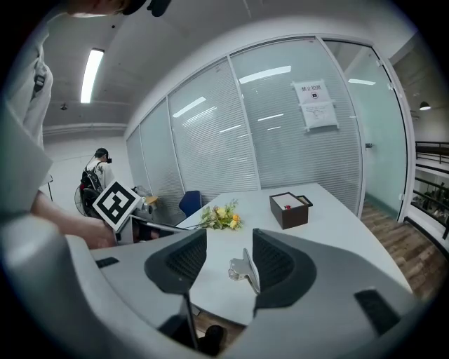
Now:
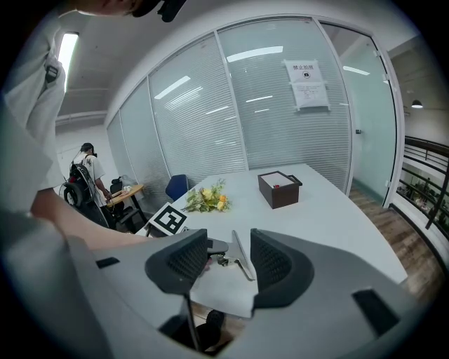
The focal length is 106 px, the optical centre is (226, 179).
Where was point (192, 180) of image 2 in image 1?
[205, 196]
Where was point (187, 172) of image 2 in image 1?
[201, 188]
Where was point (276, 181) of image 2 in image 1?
[287, 202]
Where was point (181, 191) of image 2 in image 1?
[194, 207]
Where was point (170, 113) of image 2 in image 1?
[187, 130]
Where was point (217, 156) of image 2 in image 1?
[231, 174]
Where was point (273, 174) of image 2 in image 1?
[284, 196]
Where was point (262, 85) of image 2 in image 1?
[273, 107]
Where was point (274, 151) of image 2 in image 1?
[286, 171]
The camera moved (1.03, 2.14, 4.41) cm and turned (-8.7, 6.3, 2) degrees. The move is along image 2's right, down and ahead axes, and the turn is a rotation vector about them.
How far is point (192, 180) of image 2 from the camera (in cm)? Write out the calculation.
Match in image 1: (205, 196)
Lens distortion: small
With the camera's turn undone = (205, 196) rotated by (8.7, -6.3, -2) degrees = (193, 181)
Disparity in x = 193 - 192 = 1 px, too small to triangulate
Depth by eye ≈ 136.0 cm
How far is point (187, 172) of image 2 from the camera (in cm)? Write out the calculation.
Match in image 1: (201, 188)
Lens distortion: small
With the camera's turn undone = (201, 188) rotated by (8.7, -6.3, -2) degrees = (188, 173)
Disparity in x = 188 - 187 = 1 px, too small to triangulate
Depth by eye ≈ 133.6 cm
